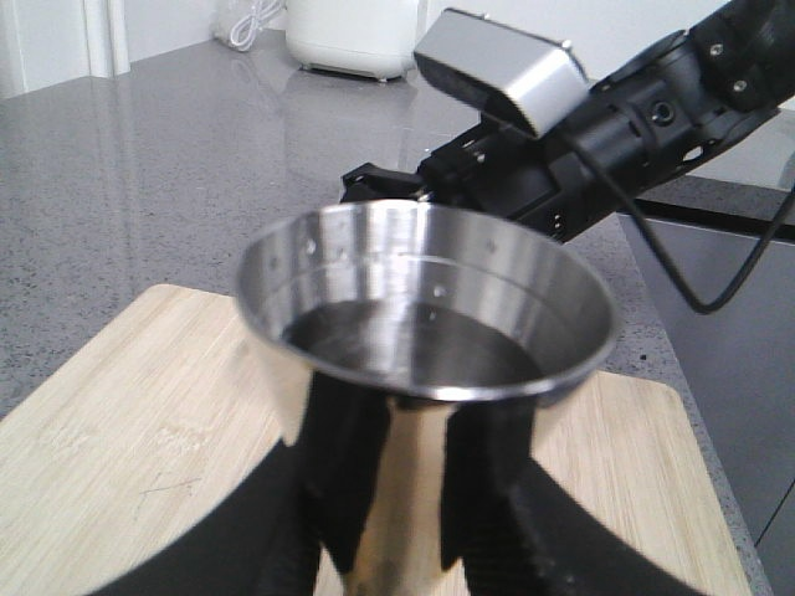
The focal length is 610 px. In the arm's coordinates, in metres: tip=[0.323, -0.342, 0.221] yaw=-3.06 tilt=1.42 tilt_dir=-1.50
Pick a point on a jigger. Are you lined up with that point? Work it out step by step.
Jigger: pixel (422, 312)
Spot straight below the gripper: (396, 447)
Error right in the image ≈ 0.002 m
Error up in the image ≈ 0.002 m
Image right, in the arm's axes = (cos(yaw), sin(yaw)) = (cos(-3.06), sin(-3.06)) = (-0.997, -0.082)
Image up, in the arm's axes = (-sin(yaw), cos(yaw)) = (0.082, -0.997)
Move = error right * image right + error up * image up = 0.002 * (-0.997, -0.082) + 0.002 * (0.082, -0.997) = (-0.002, -0.002) m
New position = tip + move = (0.323, -0.342) + (-0.002, -0.002) = (0.321, -0.344) m
Length of the move = sqrt((-0.002)^2 + (-0.002)^2) = 0.003 m
Lined up (within 0.02 m)? 0.003 < 0.02, so yes
